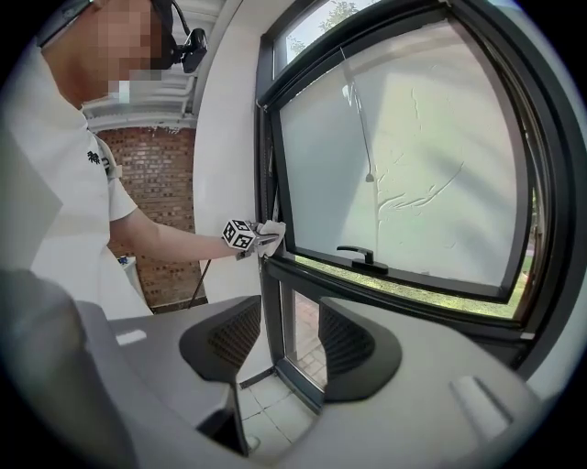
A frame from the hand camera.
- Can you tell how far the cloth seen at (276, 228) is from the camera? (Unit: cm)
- ~52.1 cm
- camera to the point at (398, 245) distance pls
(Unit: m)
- ~0.337 m
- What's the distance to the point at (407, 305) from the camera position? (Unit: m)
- ~0.218 m
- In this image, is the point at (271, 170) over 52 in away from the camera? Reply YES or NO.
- NO
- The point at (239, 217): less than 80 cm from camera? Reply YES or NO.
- YES
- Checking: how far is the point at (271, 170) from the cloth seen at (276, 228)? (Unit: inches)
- ~11.1 in
